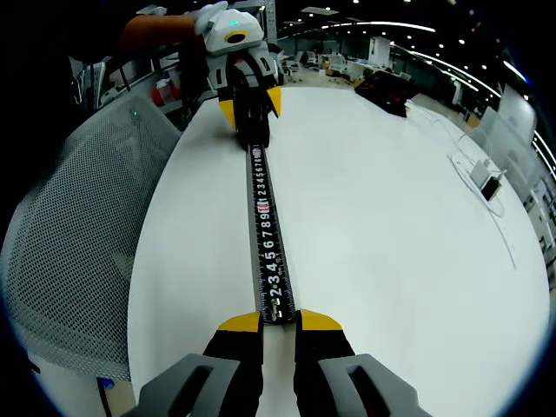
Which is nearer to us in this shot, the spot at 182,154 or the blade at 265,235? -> blade at 265,235
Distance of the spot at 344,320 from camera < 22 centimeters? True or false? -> true
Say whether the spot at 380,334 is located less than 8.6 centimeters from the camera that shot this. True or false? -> false
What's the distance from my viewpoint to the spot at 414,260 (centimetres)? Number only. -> 14.7
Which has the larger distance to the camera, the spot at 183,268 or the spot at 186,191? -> spot at 186,191
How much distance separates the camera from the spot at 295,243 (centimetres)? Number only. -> 16.4
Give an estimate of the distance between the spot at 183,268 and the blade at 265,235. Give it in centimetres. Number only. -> 8.3
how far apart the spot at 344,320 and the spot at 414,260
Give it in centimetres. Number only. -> 9.7
